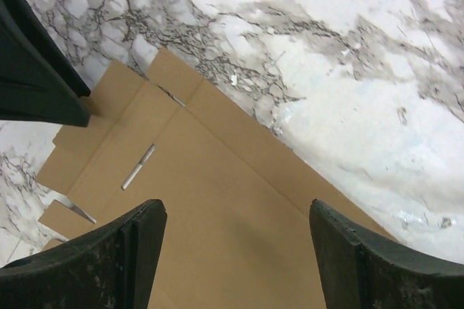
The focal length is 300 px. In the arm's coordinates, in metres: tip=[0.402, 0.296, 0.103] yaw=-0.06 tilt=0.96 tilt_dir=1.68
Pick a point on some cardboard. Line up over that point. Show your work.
Cardboard: pixel (235, 186)
Going straight down, the gripper lands at: (265, 199)
Error right in the image: about -0.025 m
Error up in the image: about 0.010 m
Image right, in the arm's axes = (cos(yaw), sin(yaw)) = (cos(-0.06), sin(-0.06)) = (0.998, -0.060)
Image up, in the arm's axes = (-sin(yaw), cos(yaw)) = (0.060, 0.998)
Move = error right * image right + error up * image up = -0.025 * (0.998, -0.060) + 0.010 * (0.060, 0.998) = (-0.024, 0.011) m
New position = tip + move = (0.402, 0.296) + (-0.024, 0.011) = (0.378, 0.307) m
Length of the move = sqrt((-0.024)^2 + 0.011^2) = 0.026 m
Already lined up (within 0.02 m)? 0.026 >= 0.02, so no
